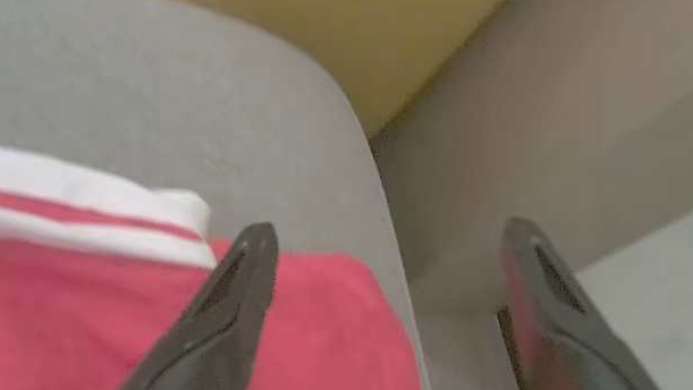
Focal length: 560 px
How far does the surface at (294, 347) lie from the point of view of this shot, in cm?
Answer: It's roughly 23.8 centimeters from the lens.
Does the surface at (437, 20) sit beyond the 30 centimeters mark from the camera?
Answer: yep
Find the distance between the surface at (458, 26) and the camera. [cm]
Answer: Its depth is about 51.9 centimeters.
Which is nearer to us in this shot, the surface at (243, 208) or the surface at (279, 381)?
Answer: Going with the surface at (279, 381).
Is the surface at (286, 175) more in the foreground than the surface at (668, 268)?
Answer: yep
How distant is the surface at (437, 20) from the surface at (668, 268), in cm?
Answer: ~41.3 centimeters
